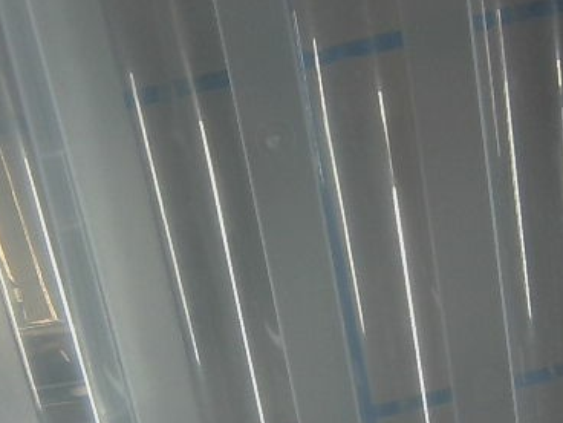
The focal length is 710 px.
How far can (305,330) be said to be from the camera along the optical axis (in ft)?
1.528

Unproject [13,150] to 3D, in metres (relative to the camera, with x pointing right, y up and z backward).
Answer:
(-0.159, 0.036, -0.431)

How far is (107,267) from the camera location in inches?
17.74

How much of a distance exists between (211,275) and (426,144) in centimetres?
15.8

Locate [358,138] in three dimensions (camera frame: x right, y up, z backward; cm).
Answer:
(4.8, 4.5, -43.7)

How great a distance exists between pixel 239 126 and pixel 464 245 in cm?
16.3

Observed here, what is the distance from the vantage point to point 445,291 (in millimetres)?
462

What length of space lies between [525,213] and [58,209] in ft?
0.958

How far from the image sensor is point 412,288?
461 mm

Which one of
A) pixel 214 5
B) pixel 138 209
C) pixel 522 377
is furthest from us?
pixel 522 377

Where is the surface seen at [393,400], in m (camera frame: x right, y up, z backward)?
(0.076, -0.129, -0.479)

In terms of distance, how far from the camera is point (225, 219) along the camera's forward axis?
44.7 cm

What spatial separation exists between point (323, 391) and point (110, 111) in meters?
0.227

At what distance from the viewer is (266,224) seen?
44.8 cm

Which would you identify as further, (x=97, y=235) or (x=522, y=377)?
(x=522, y=377)

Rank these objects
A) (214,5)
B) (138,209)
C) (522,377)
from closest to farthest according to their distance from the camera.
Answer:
1. (214,5)
2. (138,209)
3. (522,377)

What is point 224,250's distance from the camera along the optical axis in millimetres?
451

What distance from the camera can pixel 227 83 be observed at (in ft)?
1.401

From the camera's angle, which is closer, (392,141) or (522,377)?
(392,141)

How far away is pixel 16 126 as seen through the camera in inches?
16.86

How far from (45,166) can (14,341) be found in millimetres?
115

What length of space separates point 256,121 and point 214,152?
0.031m

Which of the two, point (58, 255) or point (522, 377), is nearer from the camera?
point (58, 255)
